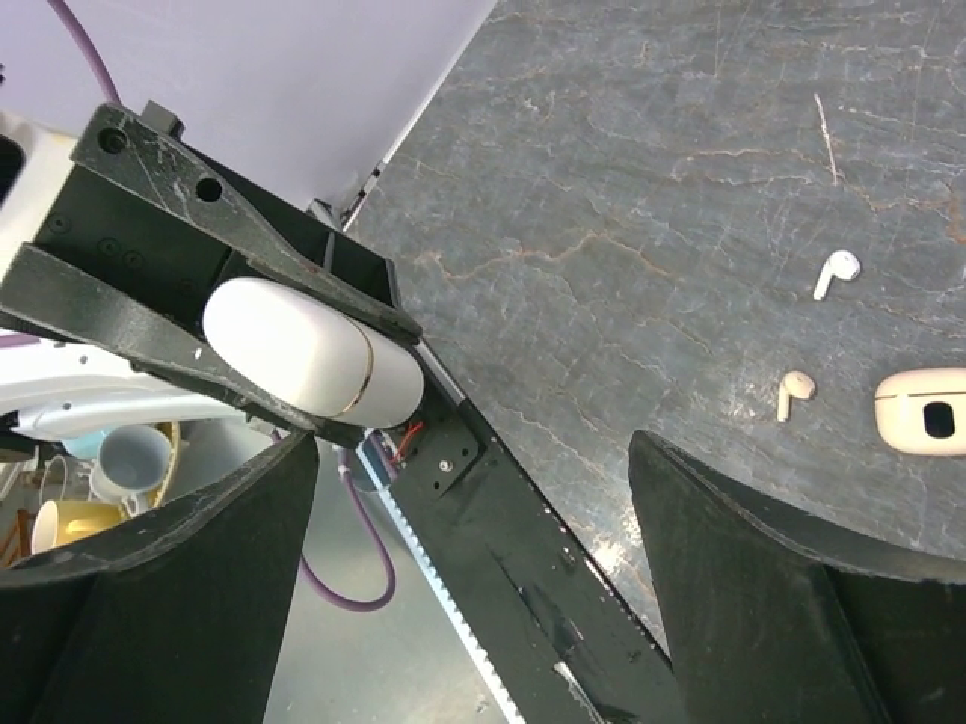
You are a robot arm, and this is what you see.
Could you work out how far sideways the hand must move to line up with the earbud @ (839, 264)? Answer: 22.0 centimetres to the right
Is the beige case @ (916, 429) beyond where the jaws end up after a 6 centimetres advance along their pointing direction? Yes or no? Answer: Yes
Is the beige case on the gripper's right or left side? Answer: Right
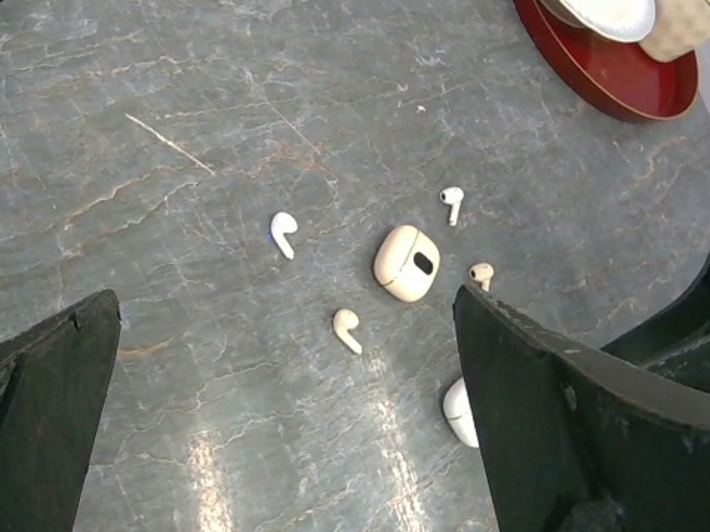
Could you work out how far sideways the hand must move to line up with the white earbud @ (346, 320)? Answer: 3.7 centimetres to the right
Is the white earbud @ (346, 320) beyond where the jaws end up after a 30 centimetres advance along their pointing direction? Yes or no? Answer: No
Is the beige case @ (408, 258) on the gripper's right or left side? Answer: Right
